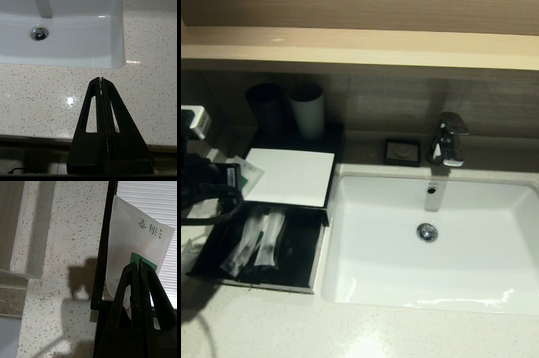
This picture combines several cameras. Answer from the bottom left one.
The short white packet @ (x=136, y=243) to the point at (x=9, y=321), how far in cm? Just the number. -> 47.3
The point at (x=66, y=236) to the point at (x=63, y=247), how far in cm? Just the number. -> 1.5
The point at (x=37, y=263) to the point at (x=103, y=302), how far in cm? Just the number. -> 11.1
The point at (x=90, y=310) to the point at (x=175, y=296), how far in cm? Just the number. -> 11.2
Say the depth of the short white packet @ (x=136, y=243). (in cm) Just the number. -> 13.9
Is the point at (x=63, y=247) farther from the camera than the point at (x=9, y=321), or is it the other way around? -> point at (x=9, y=321)
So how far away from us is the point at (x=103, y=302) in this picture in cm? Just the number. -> 17.6
